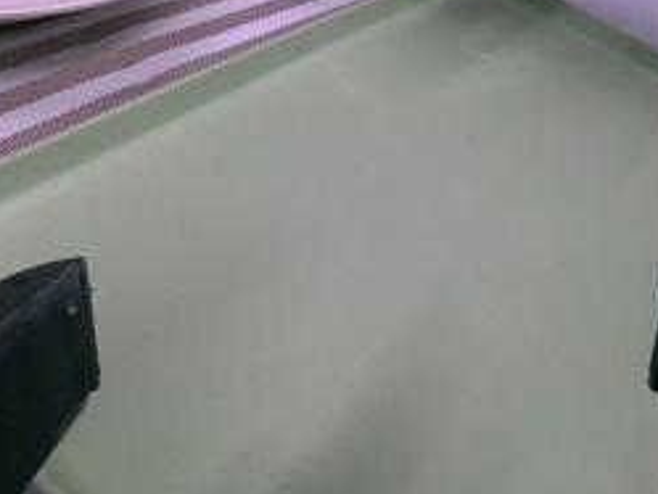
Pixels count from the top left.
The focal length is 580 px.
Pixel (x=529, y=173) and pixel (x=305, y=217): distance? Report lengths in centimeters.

11.0 cm

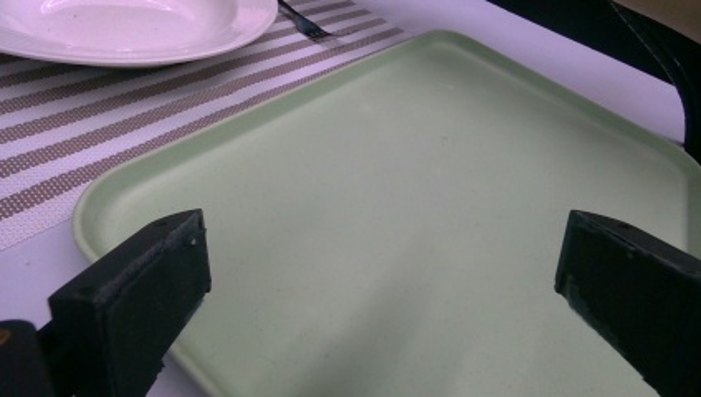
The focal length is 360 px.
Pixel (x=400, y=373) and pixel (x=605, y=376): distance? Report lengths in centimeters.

10.0 cm

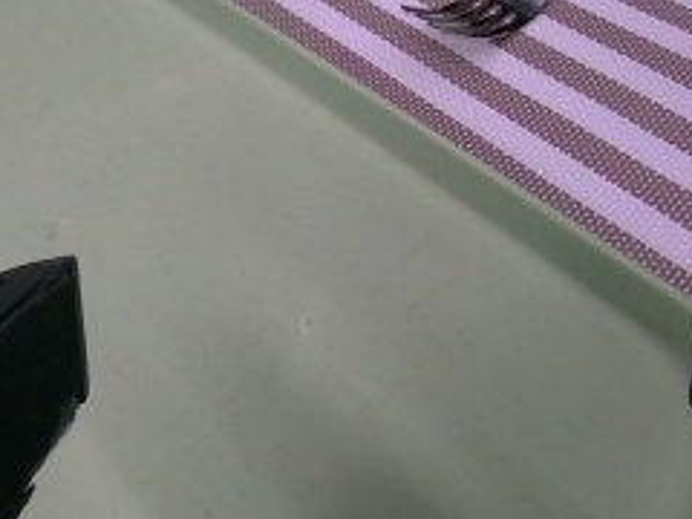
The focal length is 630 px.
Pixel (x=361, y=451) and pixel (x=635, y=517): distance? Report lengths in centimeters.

5.6 cm

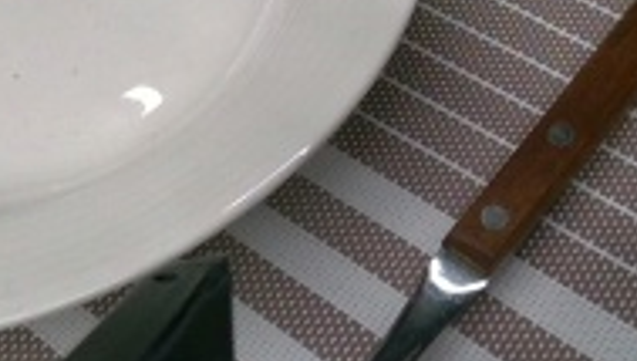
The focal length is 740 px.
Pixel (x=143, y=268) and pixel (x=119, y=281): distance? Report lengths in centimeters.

0.5 cm

